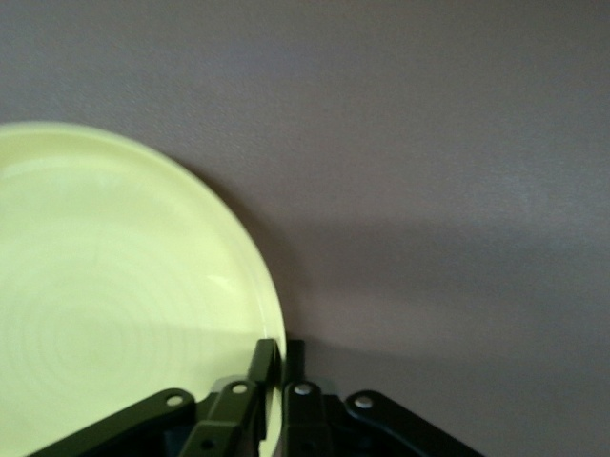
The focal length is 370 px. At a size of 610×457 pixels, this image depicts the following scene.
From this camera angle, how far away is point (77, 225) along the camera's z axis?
0.148 meters

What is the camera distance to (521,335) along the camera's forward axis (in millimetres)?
160

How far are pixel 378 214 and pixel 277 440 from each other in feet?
0.333

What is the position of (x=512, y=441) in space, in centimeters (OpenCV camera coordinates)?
(9.2, 9.5, 16.4)

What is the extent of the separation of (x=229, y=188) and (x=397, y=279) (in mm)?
81

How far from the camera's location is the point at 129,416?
0.104 meters

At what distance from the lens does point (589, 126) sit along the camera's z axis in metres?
0.152

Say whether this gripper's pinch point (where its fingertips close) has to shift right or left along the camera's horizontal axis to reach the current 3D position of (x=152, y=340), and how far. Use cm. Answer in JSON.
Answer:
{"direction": "left", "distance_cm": 5.4}

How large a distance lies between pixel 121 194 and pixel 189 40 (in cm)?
6.8

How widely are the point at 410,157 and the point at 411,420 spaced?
0.099m

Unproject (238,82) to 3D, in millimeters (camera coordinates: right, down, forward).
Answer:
(-28, -61, 151)

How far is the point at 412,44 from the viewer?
0.149 m

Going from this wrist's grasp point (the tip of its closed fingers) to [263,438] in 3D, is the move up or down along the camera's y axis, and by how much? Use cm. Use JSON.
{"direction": "down", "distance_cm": 1.8}

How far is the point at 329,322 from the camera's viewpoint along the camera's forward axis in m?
0.159

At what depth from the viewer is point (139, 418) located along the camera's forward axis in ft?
0.336

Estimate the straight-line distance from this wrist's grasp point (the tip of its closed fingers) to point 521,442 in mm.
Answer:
113

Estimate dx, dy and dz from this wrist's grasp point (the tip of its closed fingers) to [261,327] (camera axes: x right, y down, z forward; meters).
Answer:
(-0.008, -0.019, -0.011)

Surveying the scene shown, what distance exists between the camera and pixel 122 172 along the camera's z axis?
0.143 m

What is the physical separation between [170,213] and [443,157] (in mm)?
114

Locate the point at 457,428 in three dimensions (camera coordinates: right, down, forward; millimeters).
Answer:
(67, 89, 164)

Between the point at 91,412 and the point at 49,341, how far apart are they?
36 mm

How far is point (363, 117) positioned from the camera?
0.152 meters
